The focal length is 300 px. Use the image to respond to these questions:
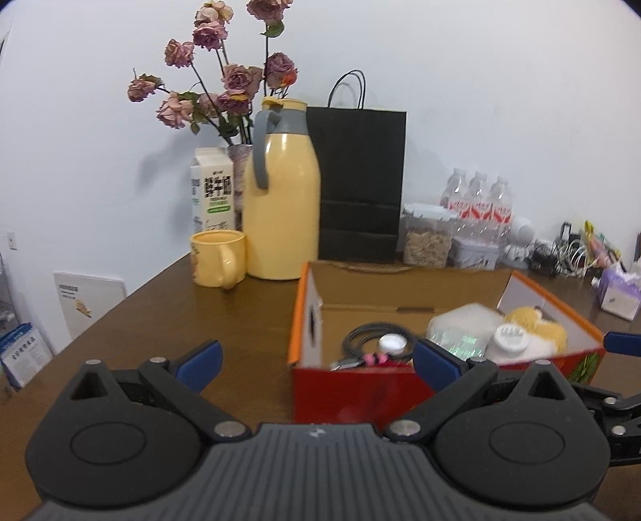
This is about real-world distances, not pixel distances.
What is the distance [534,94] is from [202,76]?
3.039ft

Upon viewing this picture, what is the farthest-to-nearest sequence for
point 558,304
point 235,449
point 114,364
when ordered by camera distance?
point 558,304
point 114,364
point 235,449

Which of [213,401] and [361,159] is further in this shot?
[361,159]

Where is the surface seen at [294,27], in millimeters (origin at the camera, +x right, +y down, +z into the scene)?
(-60, -615, 583)

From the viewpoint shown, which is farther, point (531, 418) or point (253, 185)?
point (253, 185)

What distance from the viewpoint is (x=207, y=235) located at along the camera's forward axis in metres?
0.519

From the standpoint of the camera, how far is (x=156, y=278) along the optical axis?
1.621 feet

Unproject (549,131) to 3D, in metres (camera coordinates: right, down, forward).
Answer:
(0.669, -0.397, 0.606)

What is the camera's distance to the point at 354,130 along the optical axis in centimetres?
57.0

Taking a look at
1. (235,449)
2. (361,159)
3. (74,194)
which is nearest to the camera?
(235,449)

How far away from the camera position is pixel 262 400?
250 mm

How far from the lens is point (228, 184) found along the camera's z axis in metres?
0.575

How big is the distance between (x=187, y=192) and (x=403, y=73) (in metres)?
0.647

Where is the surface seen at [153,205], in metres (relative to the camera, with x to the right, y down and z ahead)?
(-0.479, -0.181, 0.763)

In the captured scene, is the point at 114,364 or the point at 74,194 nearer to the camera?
the point at 114,364

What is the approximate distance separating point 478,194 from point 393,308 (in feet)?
1.507

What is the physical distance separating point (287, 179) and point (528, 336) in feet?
1.344

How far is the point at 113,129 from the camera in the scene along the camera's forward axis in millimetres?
691

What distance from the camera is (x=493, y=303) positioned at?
0.424 meters

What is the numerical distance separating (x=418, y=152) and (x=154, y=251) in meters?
0.791

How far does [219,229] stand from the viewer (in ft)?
1.938

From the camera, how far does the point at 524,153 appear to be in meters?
0.640

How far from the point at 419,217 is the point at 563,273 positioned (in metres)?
0.494
